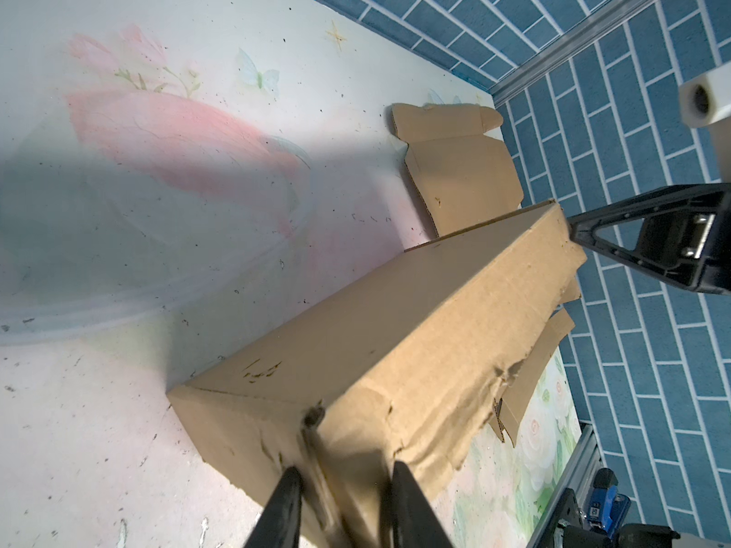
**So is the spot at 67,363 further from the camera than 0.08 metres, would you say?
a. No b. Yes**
b.

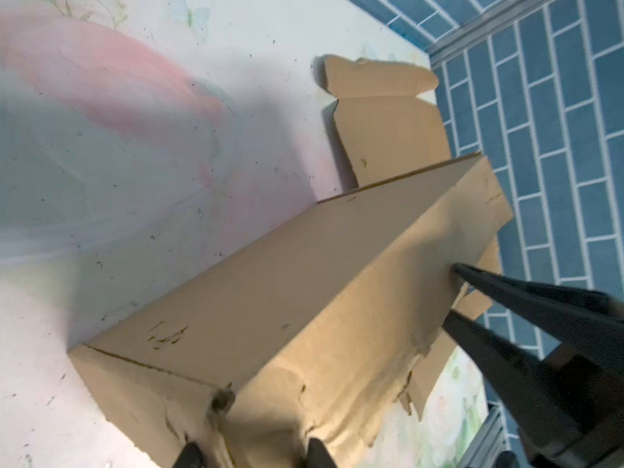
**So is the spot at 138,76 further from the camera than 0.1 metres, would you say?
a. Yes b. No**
a.

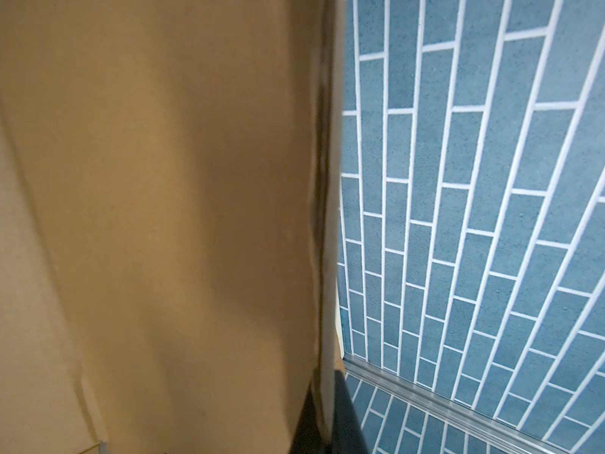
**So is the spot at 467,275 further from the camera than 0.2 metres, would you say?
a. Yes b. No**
a.

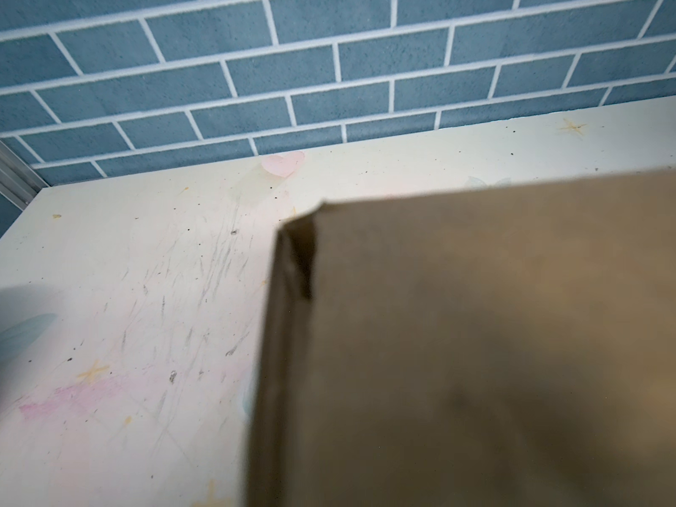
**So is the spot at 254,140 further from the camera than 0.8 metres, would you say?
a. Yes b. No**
b.

